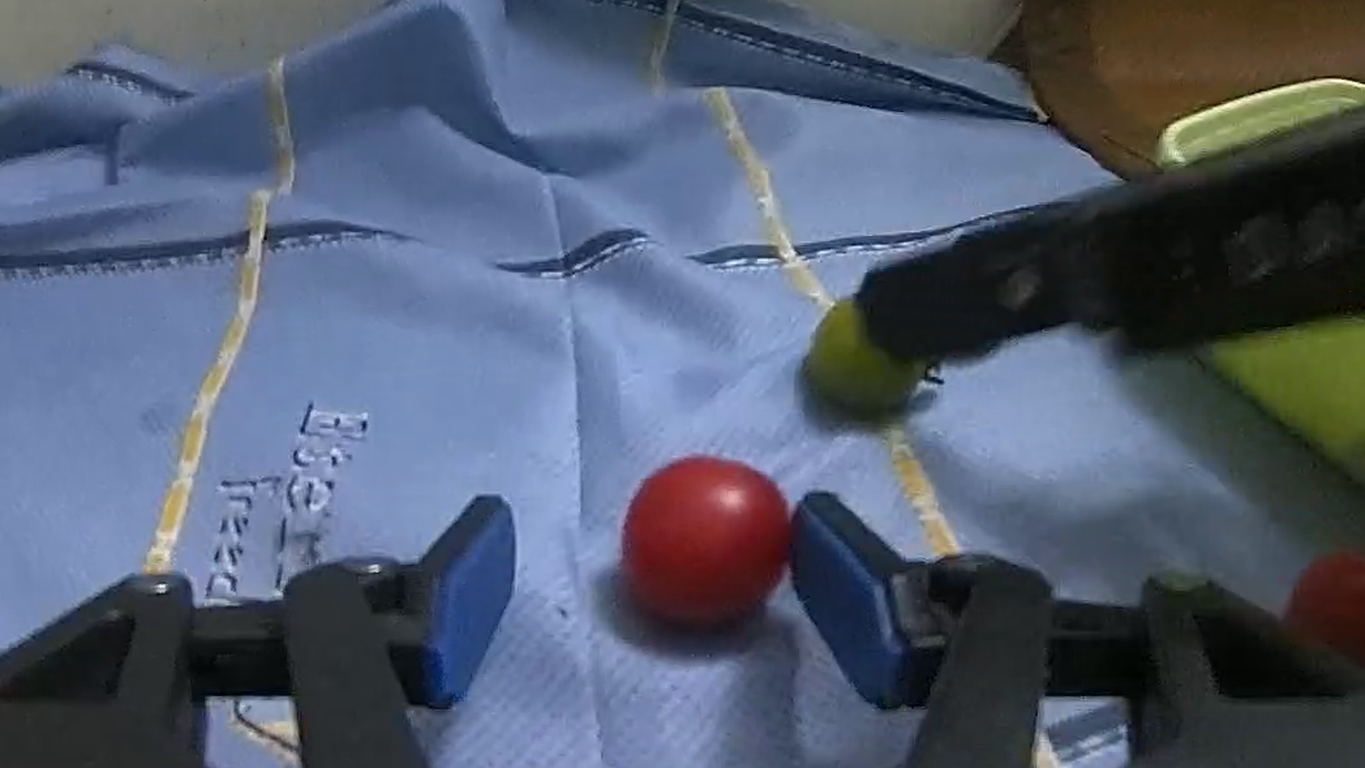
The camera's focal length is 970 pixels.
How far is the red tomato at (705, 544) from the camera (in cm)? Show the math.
Actual size ≈ 3.1 cm
Edges: (701, 636), (710, 456)
Size in the image = √((710 - 701)² + (636 - 456)²) = 180 px
Depth = focal length × actual size / size in the image = 970 × 3.1 / 180 = 16.7 cm
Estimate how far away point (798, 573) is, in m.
0.15
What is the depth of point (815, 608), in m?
0.14
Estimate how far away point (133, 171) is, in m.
0.28
